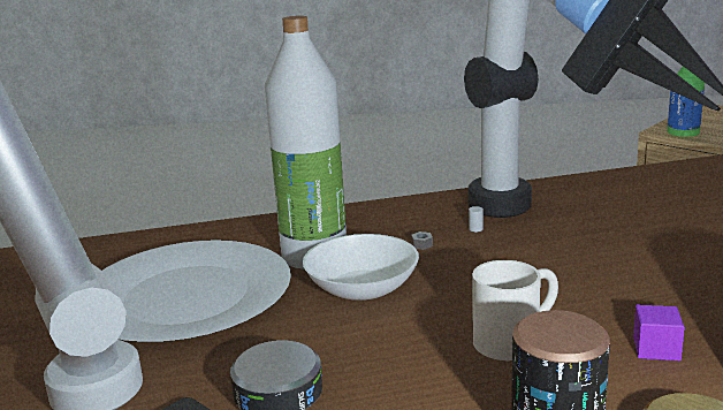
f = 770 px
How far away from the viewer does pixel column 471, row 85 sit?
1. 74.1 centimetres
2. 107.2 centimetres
2
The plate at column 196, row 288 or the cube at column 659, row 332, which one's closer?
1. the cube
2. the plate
1
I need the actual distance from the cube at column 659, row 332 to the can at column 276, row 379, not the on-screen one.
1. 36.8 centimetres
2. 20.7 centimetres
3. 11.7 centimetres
1
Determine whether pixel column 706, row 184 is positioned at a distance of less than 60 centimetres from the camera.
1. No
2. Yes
1
